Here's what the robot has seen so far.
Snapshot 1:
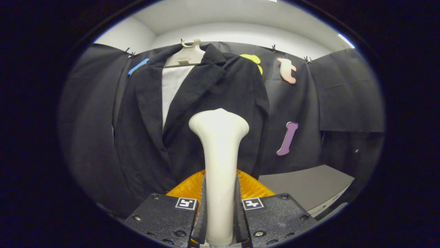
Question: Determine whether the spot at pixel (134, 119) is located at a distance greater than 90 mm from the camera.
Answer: yes

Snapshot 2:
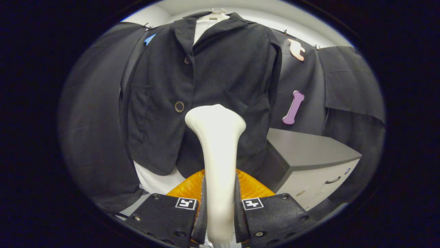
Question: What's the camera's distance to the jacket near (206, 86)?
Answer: 207 mm

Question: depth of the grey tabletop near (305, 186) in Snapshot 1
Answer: 304 mm

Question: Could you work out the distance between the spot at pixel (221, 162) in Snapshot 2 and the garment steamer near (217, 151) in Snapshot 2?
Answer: 15 mm

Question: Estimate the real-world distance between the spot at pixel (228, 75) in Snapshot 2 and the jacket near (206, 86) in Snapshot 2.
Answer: 51 mm

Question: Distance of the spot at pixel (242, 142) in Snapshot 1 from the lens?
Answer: 236 mm

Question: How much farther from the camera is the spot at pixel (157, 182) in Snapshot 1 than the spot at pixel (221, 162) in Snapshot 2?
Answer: 90 mm

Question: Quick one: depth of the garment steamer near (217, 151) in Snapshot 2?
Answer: 125 mm

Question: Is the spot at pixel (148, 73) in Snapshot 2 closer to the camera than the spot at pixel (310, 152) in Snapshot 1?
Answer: yes

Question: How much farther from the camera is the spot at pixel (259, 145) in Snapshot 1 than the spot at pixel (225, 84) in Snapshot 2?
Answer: 39 mm

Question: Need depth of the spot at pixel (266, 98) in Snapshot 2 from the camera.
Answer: 234 mm

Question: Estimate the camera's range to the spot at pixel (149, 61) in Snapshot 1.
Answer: 200 mm

